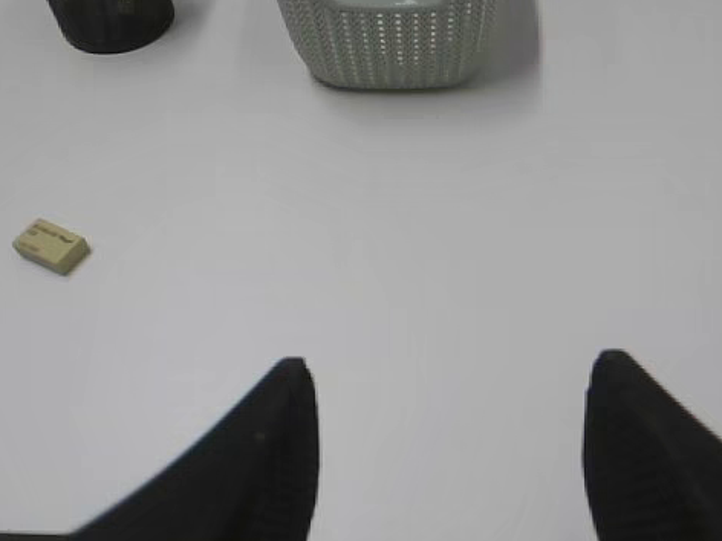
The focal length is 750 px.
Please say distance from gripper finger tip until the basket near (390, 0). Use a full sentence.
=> The gap from the gripper tips to the basket near (390, 0) is around 37.7 cm.
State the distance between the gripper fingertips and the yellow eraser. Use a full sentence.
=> The yellow eraser sits 35.1 cm from the gripper's fingertips.
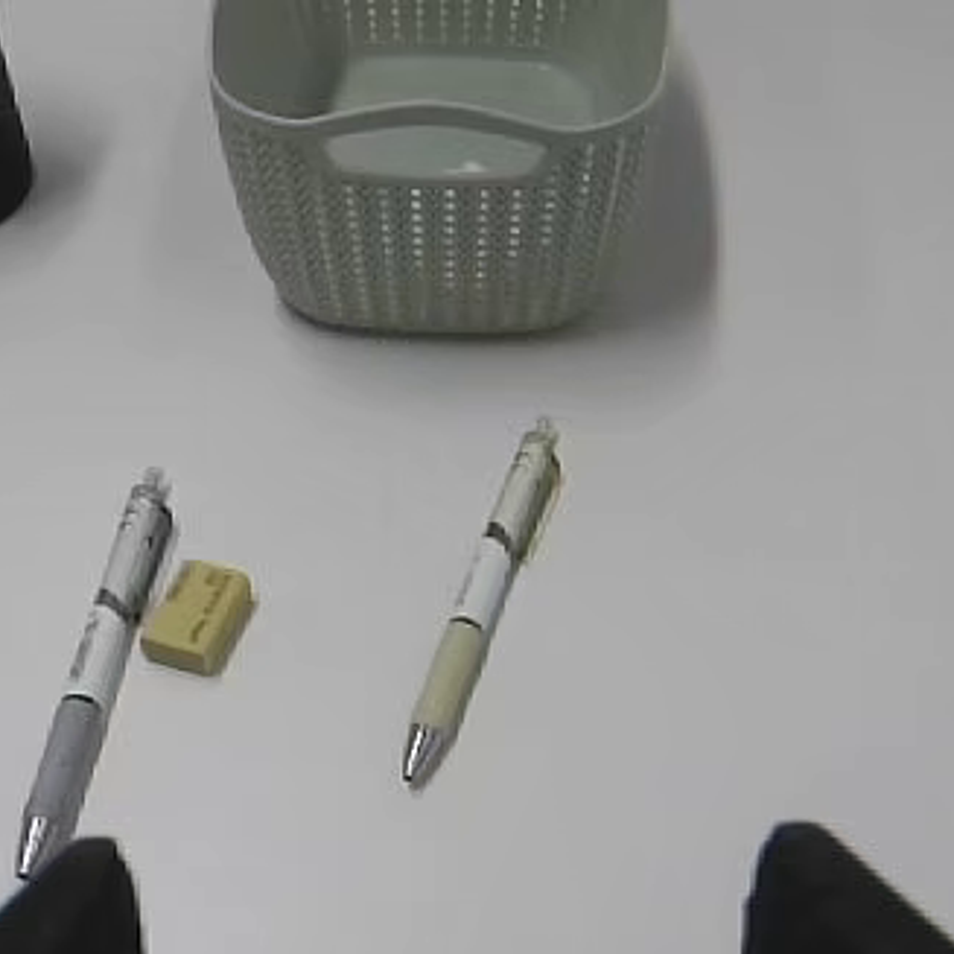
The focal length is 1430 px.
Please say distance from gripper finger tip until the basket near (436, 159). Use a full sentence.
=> The gap from the gripper tips to the basket is around 39.0 cm.
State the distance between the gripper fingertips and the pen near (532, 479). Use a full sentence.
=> The pen near (532, 479) sits 33.7 cm from the gripper's fingertips.
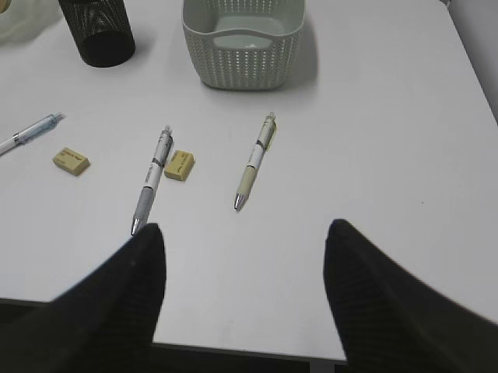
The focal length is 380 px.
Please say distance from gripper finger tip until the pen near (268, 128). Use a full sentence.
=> The gap from the gripper tips to the pen near (268, 128) is around 33.7 cm.
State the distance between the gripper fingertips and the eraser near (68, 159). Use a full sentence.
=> The eraser near (68, 159) sits 35.7 cm from the gripper's fingertips.
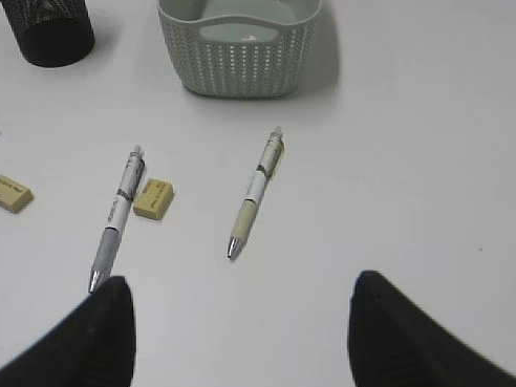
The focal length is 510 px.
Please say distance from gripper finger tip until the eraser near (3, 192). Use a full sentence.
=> The gap from the gripper tips to the eraser near (3, 192) is around 35.7 cm.
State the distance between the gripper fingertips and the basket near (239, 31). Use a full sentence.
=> The basket sits 39.1 cm from the gripper's fingertips.
